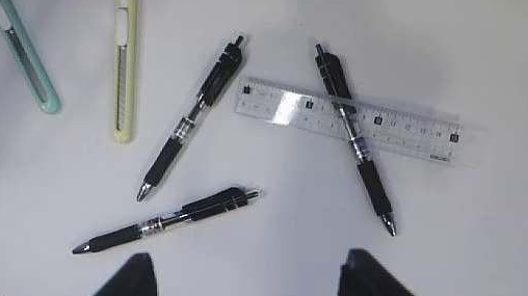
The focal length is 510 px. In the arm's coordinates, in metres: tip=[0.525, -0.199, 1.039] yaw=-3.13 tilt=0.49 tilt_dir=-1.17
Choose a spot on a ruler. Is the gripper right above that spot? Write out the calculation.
Ruler: at (346, 120)
Going straight down, the gripper lands at: (306, 202)
Gap right in the picture ≈ 0.029 m
Gap up in the picture ≈ 0.059 m
Picture right, in the arm's axes = (cos(yaw), sin(yaw)) = (cos(-3.13), sin(-3.13)) = (-1.000, -0.012)
Picture up, in the arm's axes = (-sin(yaw), cos(yaw)) = (0.012, -1.000)
Move = gap right × picture right + gap up × picture up = 0.029 × (-1.000, -0.012) + 0.059 × (0.012, -1.000) = (-0.028, -0.059) m
Goal = tip + move = (0.525, -0.199) + (-0.028, -0.059) = (0.497, -0.258) m
Distance to move = √((-0.028)² + (-0.059)²) = 0.065 m
Lined up (within 0.02 m)? 0.065 ≥ 0.02, so no
